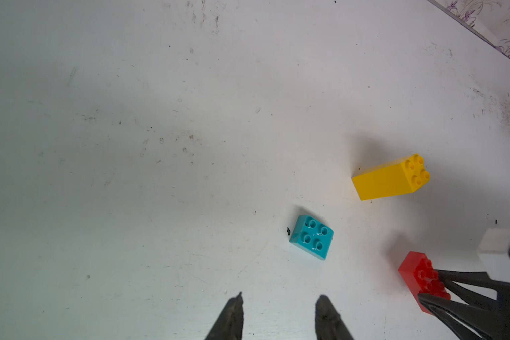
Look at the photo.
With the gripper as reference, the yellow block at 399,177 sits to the right.
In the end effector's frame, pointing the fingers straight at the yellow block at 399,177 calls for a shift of 0.13 m right and 0.02 m down.
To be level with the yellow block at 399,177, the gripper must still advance 0.16 m.
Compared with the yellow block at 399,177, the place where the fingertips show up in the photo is lower.
